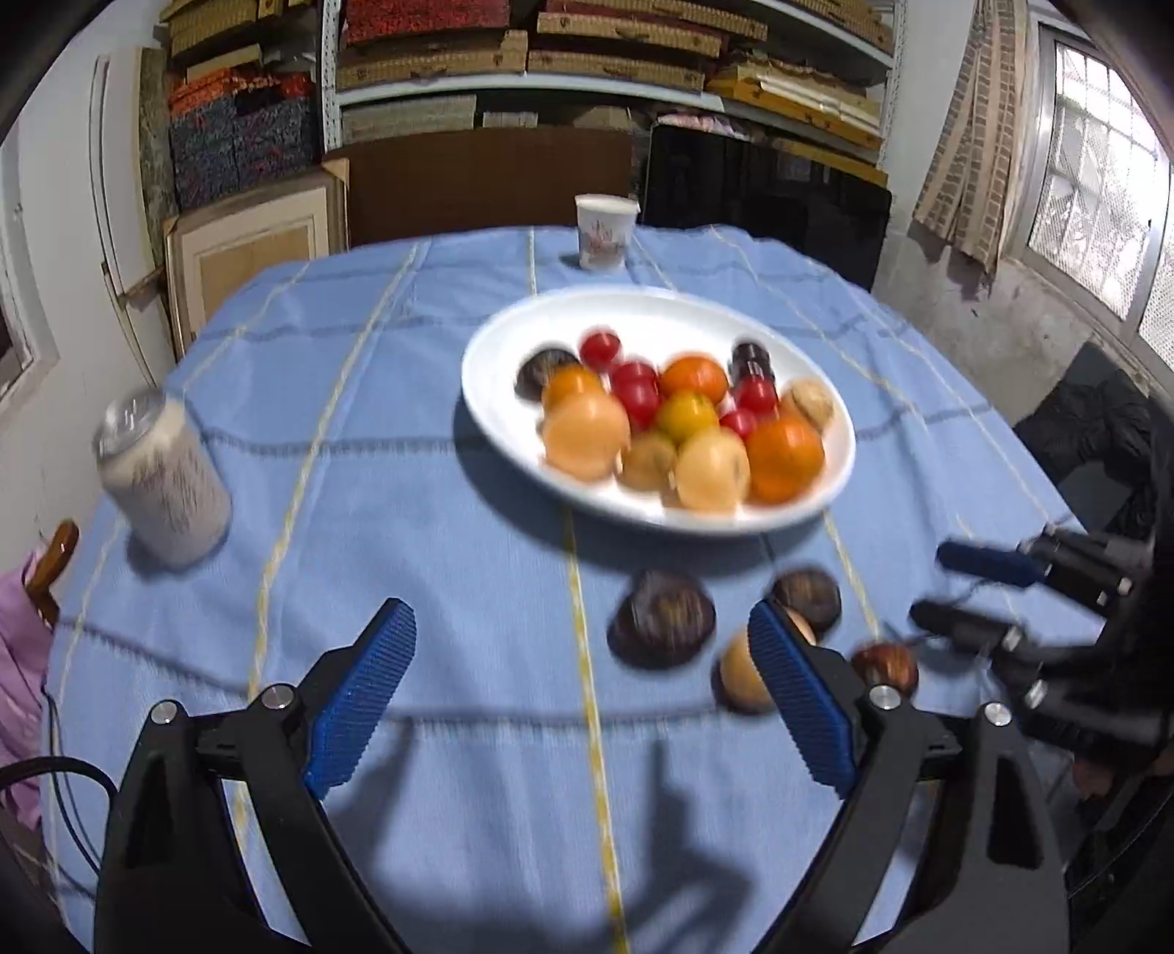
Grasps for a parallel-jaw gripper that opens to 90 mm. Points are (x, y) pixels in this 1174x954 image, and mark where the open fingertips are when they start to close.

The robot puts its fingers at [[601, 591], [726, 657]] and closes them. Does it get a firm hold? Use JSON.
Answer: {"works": true}

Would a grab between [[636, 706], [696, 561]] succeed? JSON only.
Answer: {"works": false, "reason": "blocked"}

